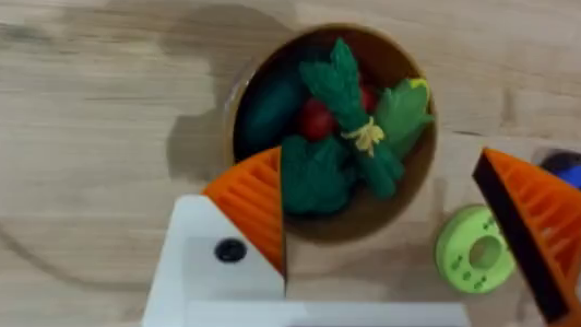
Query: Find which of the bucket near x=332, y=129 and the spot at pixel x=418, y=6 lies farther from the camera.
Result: That would be the spot at pixel x=418, y=6.
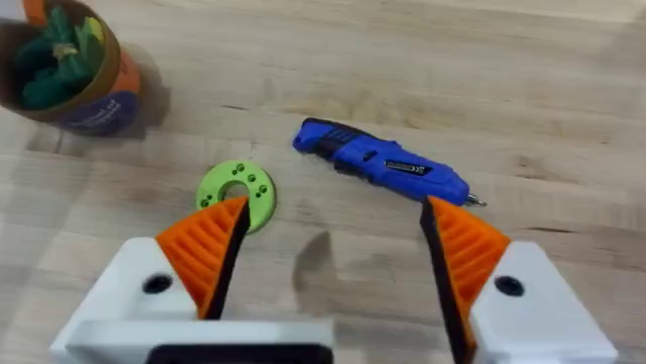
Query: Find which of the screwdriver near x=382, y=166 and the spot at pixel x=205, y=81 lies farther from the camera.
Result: That would be the spot at pixel x=205, y=81.
